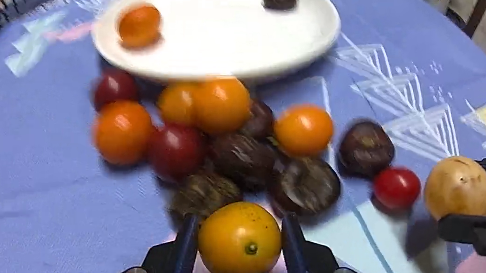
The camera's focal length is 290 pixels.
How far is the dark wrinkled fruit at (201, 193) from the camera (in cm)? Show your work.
Actual size ≈ 3.8 cm
Endpoints: (170, 210), (230, 179)
Apparent size = √((230 - 170)² + (210 - 179)²) = 68 px
Depth = focal length × actual size / apparent size = 290 × 3.8 / 68 = 16.2 cm
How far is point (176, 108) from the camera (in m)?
0.184
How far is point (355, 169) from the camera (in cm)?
17.7
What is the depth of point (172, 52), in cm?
26.0
